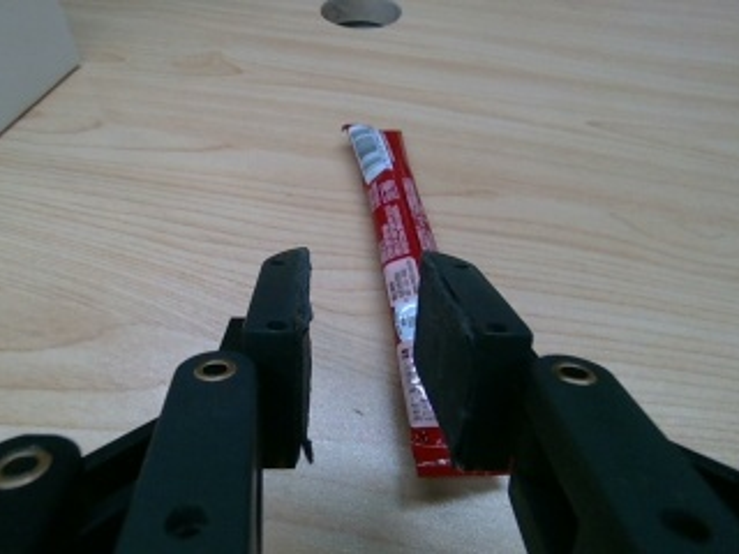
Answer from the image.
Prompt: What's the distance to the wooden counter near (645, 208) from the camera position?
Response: 208 mm.

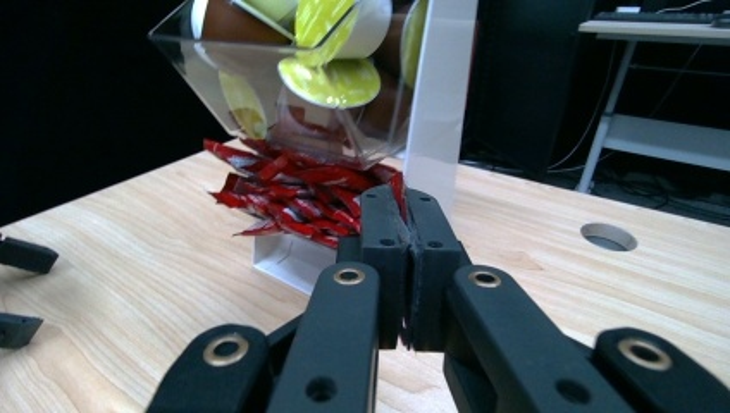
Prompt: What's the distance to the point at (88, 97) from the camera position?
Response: 886 mm.

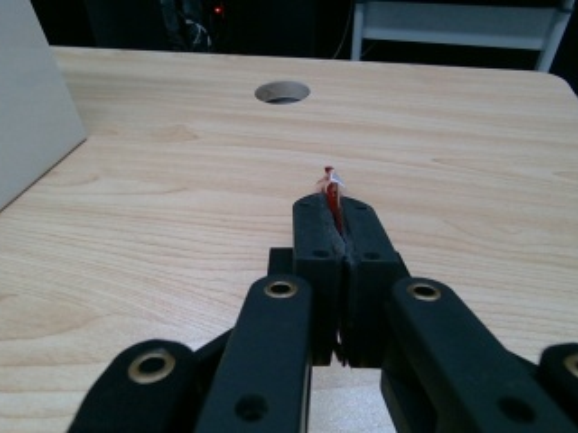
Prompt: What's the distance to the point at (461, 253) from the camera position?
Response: 201 mm.

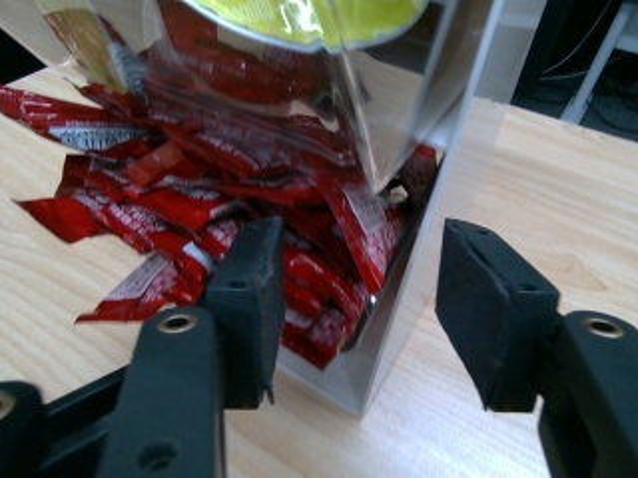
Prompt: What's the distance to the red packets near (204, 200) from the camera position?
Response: 141 mm.

